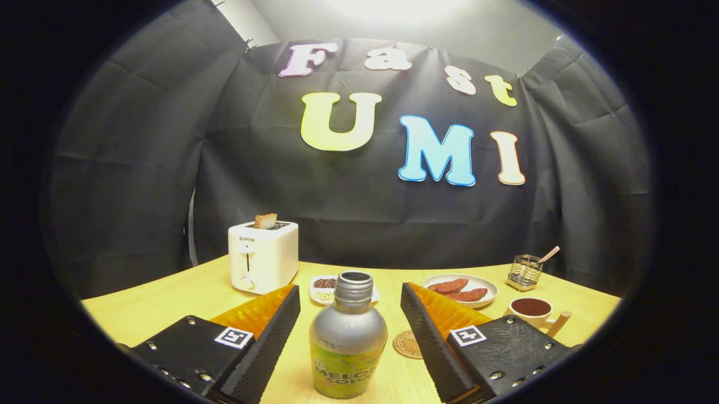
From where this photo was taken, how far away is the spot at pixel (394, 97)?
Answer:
741 mm
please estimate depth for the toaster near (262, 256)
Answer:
350 mm
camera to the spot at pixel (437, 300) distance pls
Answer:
113 mm
